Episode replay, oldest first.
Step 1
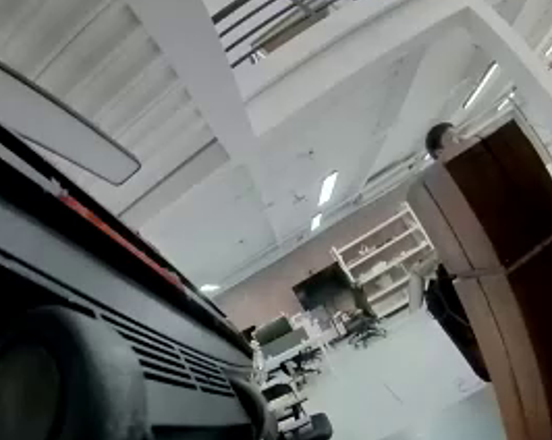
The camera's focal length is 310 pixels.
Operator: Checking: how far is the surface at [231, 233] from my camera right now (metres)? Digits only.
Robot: 5.08
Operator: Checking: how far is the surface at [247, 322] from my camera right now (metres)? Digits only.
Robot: 7.42
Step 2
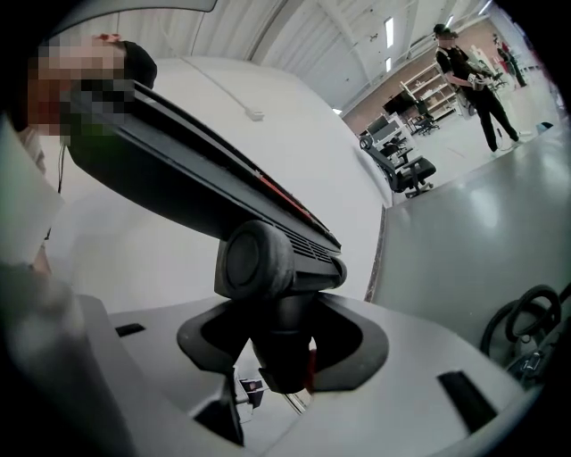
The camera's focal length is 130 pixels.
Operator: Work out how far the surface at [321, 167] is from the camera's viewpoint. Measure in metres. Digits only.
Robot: 0.84
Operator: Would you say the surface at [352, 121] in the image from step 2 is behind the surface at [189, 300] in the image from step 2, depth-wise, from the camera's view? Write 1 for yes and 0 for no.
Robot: 1
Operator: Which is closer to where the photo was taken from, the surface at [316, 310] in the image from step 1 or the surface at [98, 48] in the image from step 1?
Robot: surface at [98, 48] in the image from step 1
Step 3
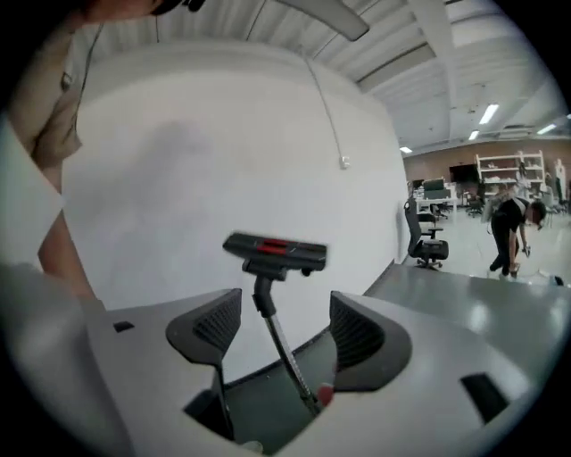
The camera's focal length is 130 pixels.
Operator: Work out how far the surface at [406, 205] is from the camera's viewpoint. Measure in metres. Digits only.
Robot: 1.51
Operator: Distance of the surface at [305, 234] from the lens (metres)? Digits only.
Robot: 0.80
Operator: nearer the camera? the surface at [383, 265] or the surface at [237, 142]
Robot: surface at [237, 142]
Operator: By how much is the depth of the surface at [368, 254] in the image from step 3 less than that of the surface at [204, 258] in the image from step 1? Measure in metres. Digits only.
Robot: 4.17
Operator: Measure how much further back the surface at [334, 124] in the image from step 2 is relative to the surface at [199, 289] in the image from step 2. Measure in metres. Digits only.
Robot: 1.09
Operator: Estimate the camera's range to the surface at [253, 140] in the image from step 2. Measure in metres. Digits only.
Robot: 0.60
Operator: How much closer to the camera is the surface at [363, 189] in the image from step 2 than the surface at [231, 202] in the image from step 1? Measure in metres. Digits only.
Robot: 2.83
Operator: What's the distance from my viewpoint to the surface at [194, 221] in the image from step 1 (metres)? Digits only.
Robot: 3.75
